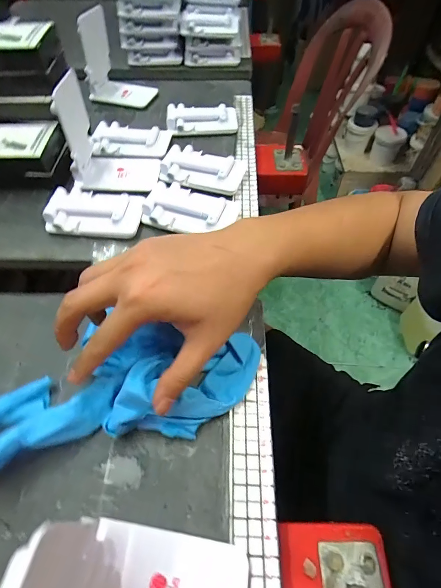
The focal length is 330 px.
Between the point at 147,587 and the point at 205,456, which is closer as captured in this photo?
the point at 147,587

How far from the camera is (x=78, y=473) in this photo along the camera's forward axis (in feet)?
0.806

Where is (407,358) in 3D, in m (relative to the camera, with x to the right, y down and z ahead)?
(0.668, 0.228, 1.169)

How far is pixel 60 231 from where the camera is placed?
0.378 meters

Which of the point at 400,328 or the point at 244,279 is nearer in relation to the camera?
the point at 244,279

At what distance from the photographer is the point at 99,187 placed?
16.73 inches

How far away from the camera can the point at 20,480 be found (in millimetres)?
244

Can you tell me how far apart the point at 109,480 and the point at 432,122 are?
5.196ft

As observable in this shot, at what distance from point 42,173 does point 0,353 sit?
230mm

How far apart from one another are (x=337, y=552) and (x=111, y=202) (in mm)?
396

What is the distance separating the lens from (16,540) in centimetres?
22.4

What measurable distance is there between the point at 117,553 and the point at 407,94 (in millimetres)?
1796

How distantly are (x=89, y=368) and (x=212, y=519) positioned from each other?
13.6cm

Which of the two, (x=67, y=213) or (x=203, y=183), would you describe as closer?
(x=67, y=213)

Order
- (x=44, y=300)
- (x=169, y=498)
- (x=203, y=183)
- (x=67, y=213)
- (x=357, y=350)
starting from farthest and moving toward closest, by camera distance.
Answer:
1. (x=357, y=350)
2. (x=203, y=183)
3. (x=67, y=213)
4. (x=44, y=300)
5. (x=169, y=498)

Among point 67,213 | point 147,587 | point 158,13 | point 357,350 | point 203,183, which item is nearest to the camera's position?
point 147,587

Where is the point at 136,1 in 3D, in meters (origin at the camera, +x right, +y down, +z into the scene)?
(-0.158, -0.552, 0.604)

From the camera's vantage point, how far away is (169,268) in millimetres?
220

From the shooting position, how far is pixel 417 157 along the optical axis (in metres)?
1.345

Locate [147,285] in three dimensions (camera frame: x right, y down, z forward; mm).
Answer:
(-48, -6, 213)

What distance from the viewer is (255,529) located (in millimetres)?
226

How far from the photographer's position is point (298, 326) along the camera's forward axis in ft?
4.087
